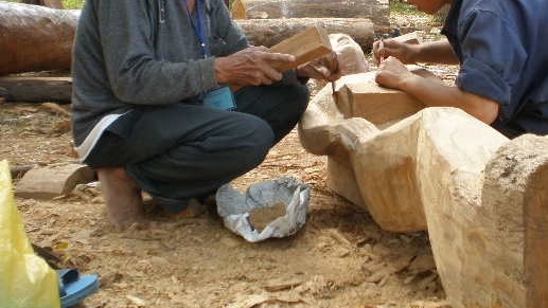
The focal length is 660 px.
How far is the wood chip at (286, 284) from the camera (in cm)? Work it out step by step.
Endpoints: (264, 287), (303, 282)
True size ≈ 12.6 cm
Apparent size = √((303 - 264)² + (287 - 282)²) = 39 px
Distance from the camera = focal length · true size / apparent size = 660 · 12.6 / 39 = 213.2 cm
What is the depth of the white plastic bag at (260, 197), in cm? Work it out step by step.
Endpoints: (216, 209), (310, 197)
True size ≈ 36.9 cm
Apparent size = √((310 - 216)² + (209 - 197)²) = 95 px
Distance from the camera = focal length · true size / apparent size = 660 · 36.9 / 95 = 256.4 cm
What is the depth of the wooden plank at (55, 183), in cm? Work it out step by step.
Endpoints: (15, 186), (95, 179)
True size ≈ 38.4 cm
Apparent size = √((95 - 15)² + (186 - 179)²) = 80 px
Distance from the camera = focal length · true size / apparent size = 660 · 38.4 / 80 = 316.8 cm
